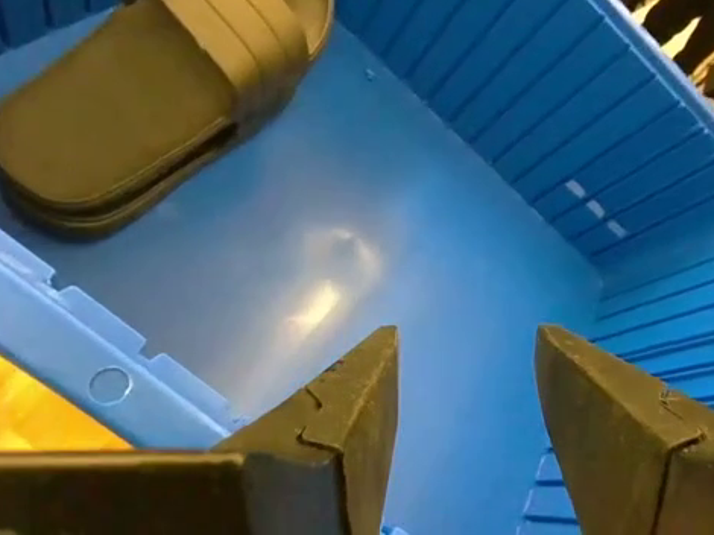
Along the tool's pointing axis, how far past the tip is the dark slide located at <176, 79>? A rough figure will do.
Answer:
Close to 21 cm.
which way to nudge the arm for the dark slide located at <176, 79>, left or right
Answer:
I'm going with left.
